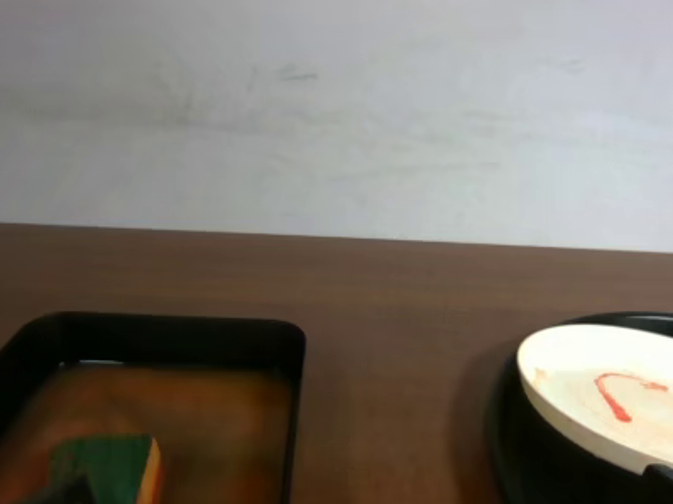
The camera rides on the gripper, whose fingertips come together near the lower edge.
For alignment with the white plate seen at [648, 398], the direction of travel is right.
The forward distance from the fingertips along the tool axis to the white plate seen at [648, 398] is 24.1 cm.
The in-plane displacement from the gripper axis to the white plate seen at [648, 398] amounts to 19.3 cm to the right and 15.2 cm down.
